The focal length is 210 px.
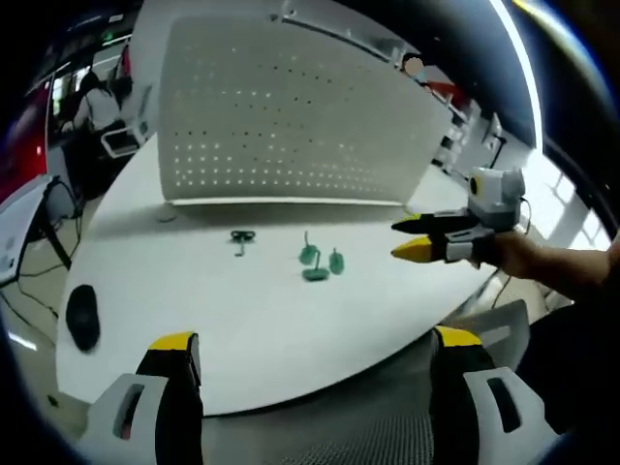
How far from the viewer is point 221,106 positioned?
26.7 cm

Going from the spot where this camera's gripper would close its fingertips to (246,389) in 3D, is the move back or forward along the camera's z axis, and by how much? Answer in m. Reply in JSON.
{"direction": "forward", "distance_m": 0.053}

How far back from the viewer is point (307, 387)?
20.0 centimetres

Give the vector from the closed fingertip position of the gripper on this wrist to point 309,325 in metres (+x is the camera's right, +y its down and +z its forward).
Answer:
(-0.003, 0.071, 0.142)

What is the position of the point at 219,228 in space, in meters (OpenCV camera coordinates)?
(-0.173, -0.016, 0.350)

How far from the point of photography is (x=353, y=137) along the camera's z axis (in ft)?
1.340

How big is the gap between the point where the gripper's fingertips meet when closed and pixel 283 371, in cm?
14.4

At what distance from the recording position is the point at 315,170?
44.2cm

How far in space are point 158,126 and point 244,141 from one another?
0.553 feet

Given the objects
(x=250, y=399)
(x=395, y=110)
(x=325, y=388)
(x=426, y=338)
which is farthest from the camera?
(x=395, y=110)

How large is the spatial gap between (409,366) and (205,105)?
533 mm

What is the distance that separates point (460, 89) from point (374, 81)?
4.828 metres

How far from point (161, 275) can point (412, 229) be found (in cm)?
37.4

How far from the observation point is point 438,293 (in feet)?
1.258

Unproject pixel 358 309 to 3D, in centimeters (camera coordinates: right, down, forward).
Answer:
(7.2, 11.5, 30.7)

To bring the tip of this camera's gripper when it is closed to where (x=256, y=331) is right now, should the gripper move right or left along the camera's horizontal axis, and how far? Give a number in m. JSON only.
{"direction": "left", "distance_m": 0.071}

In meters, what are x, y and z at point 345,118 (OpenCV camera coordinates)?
(0.065, -0.242, 0.370)

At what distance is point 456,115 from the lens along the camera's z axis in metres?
2.994

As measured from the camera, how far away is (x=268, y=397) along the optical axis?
17.8cm

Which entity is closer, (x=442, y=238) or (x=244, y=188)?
(x=442, y=238)

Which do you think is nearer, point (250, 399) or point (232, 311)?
point (250, 399)

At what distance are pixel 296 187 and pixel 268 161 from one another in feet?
0.317

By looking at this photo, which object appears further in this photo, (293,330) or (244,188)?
(244,188)

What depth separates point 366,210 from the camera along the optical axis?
0.551 m

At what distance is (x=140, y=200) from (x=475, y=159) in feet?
18.888

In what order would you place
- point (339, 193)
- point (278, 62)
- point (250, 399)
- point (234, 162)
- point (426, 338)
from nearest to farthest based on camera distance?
point (250, 399)
point (278, 62)
point (426, 338)
point (234, 162)
point (339, 193)

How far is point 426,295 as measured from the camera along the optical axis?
368 millimetres
